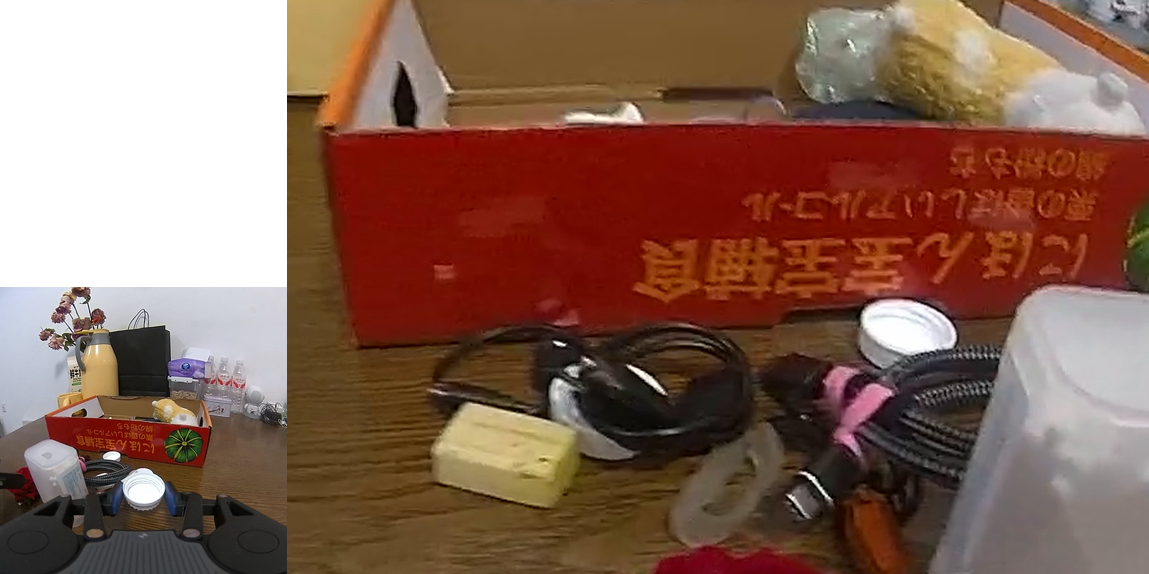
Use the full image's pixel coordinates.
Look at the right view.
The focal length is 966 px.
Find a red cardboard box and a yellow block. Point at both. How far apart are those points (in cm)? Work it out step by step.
Red cardboard box: at (795, 250), depth ~ 28.3 cm
Yellow block: at (507, 455), depth ~ 23.0 cm
Offset across the image ~ 9.7 cm
Depth offset = 28.3 - 23.0 = 5.3 cm
Distance = sqrt(offset across the image**2 + depth offset**2) = sqrt(9.7**2 + 5.3**2) = 11.1 cm
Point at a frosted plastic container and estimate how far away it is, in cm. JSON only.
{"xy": [1130, 475], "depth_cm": 13.7}
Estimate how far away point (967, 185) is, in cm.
27.6
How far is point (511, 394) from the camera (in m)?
0.270
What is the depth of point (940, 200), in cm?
27.8
